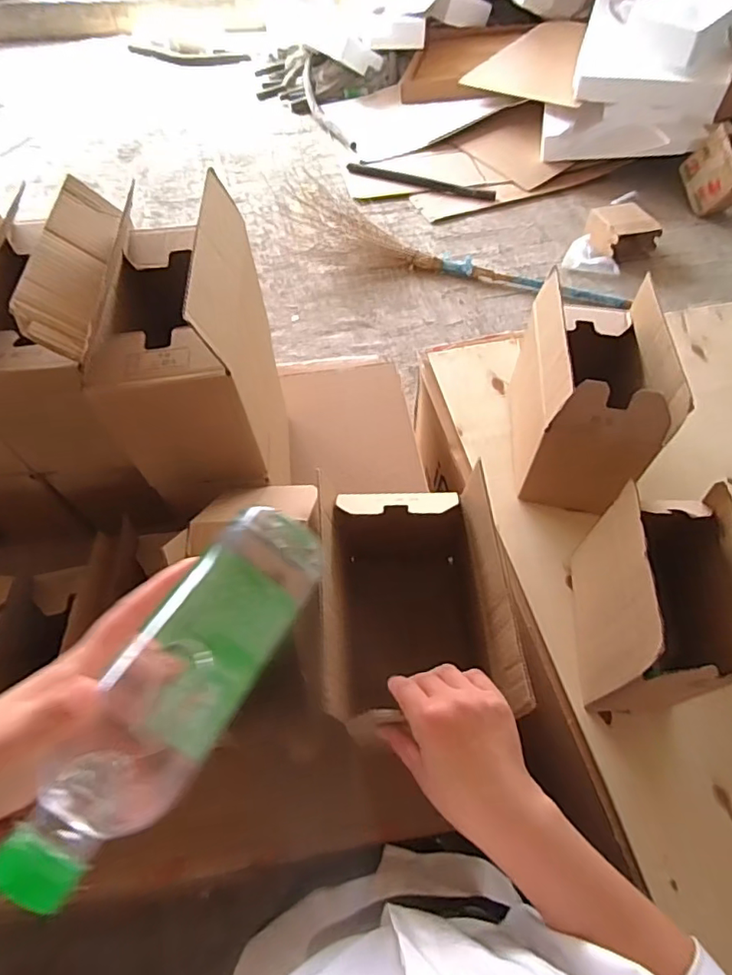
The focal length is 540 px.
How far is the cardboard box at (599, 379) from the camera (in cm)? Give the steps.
Endpoints: (556, 273), (556, 508)
True size ~ 31.9 cm
Size in pixels = 508 - 273 = 235 px
Distance from the camera = focal length * true size / size in pixels = 540 * 31.9 / 235 = 73.3 cm
